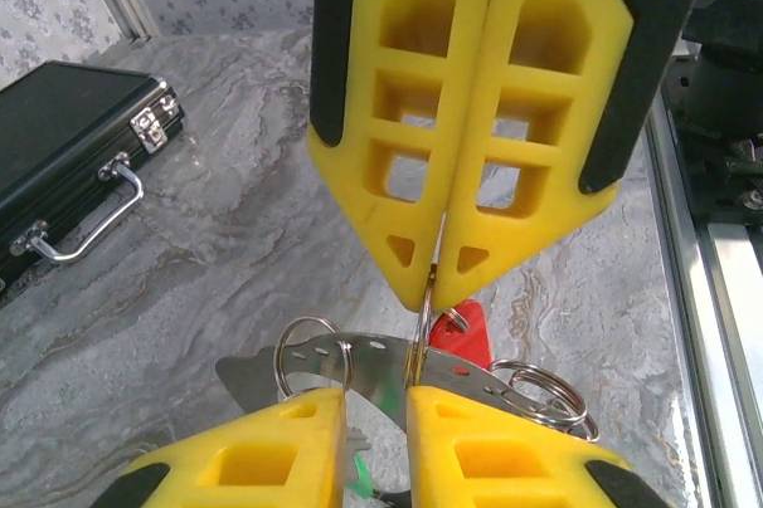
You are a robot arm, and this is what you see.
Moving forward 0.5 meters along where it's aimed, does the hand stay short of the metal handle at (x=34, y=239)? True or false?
False
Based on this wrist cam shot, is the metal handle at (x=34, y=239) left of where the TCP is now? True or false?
True
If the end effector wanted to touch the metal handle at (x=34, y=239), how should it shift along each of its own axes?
Left by 0.277 meters, then down by 0.110 meters, then forward by 0.287 meters
